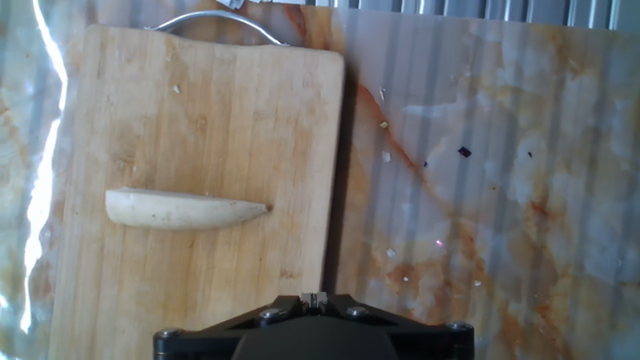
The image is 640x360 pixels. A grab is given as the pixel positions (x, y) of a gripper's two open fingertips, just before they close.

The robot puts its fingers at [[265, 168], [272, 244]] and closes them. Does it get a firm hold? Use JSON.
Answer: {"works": false, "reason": "slips"}

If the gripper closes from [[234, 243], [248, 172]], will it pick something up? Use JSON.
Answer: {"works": false, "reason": "off_balance"}

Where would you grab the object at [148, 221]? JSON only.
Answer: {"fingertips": [[190, 241], [193, 182]]}

